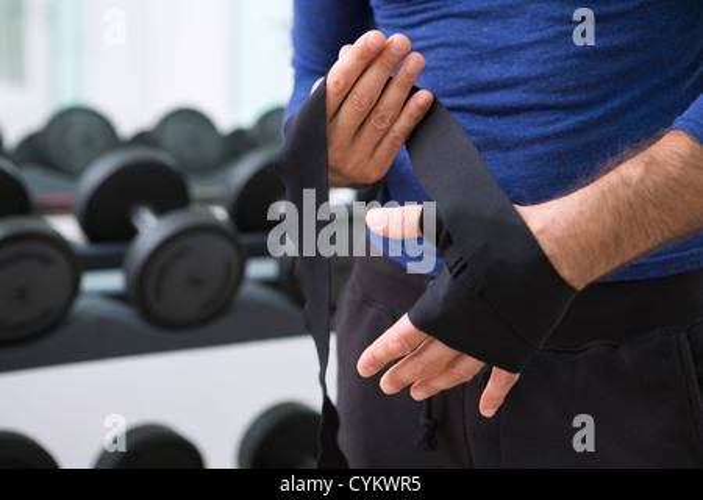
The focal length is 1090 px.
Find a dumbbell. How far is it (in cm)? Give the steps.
Position in the image: (161, 236)
Endpoints: (100, 157), (219, 313)
Size in pixels = √((219 - 100)² + (313 - 157)²) = 196 px
True size ≈ 27.0 cm
Depth = focal length · true size / size in pixels = 1090 · 27.0 / 196 = 150.2 cm
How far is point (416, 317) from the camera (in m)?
0.573
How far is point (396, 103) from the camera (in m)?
0.616
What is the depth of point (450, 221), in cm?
57.1
